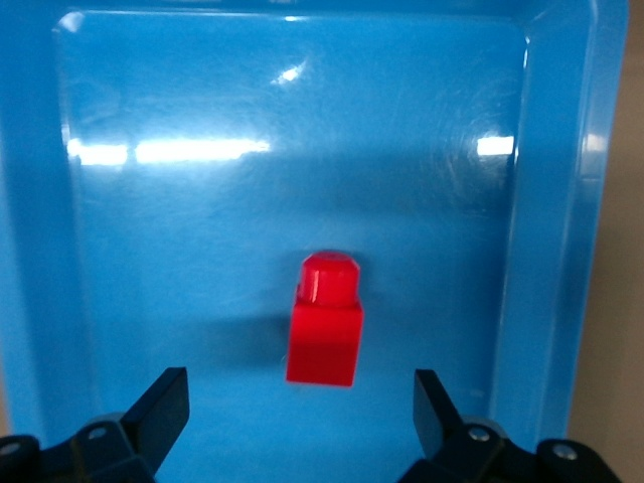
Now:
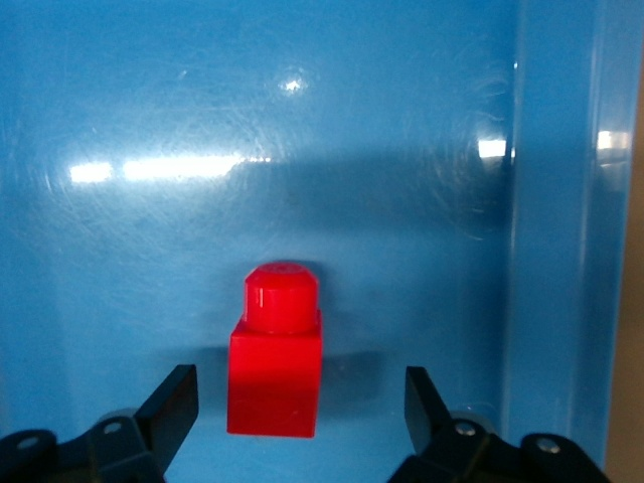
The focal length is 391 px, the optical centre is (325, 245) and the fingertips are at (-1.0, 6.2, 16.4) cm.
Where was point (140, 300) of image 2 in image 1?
[211, 276]
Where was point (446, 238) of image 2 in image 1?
[456, 233]
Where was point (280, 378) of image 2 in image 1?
[330, 340]
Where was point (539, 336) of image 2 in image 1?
[525, 320]
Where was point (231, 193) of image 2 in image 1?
[290, 193]
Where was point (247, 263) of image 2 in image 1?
[299, 250]
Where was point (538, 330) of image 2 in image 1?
[525, 315]
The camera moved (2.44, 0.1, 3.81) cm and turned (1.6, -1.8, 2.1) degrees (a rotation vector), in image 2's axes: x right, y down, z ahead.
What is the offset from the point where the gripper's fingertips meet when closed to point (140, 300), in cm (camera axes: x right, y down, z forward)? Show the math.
In image 1: (211, 276)
Lens distortion: small
Without the rotation = (211, 276) rotated by (-1.6, 1.8, -2.1) degrees = (225, 291)
Shift in x = 225 - 140 = 85 px
Pixels from centre = 225 - 325 = -100 px
Depth = (focal length × move right - pixels from centre × move ahead) / shift = (391 × 2.44 - (-100) × 3.81) / 85 = (954.04 - (-381)) / 85 = 1335.04 / 85 = 15.7 cm
Right of the camera = (x - centre x) × depth / focal length = (140 - 325) × 15.7 / 391 = -7.4 cm
Down from the camera = (y - centre y) × depth / focal length = (300 - 245) × 15.7 / 391 = 2.2 cm
From the fingertips = (right, down, depth) - fingertips = (-7.4, 2.2, 15.7) - (-1.0, 6.2, 16.4) = (-6.4, -4.0, -0.7) cm
Would the fingertips close on that exact spot? no
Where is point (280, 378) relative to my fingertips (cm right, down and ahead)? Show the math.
In image 1: (330, 340)
Lens distortion: small
Without the rotation = (330, 340) rotated by (-1.6, 1.8, -2.1) degrees = (346, 351)
Shift in x = 346 - 280 = 66 px
Pixels from centre = 346 - 325 = 21 px
Depth = (focal length × move right - pixels from centre × move ahead) / shift = (391 × 2.44 - 21 × 3.81) / 66 = (954.04 - 80.01) / 66 = 874.03 / 66 = 13.2 cm
Right of the camera = (x - centre x) × depth / focal length = (280 - 325) × 13.2 / 391 = -1.5 cm
Down from the camera = (y - centre y) × depth / focal length = (378 - 245) × 13.2 / 391 = 4.5 cm
From the fingertips = (right, down, depth) - fingertips = (-1.5, 4.5, 13.2) - (-1.0, 6.2, 16.4) = (-0.5, -1.7, -3.2) cm
Would the fingertips close on that exact spot? no
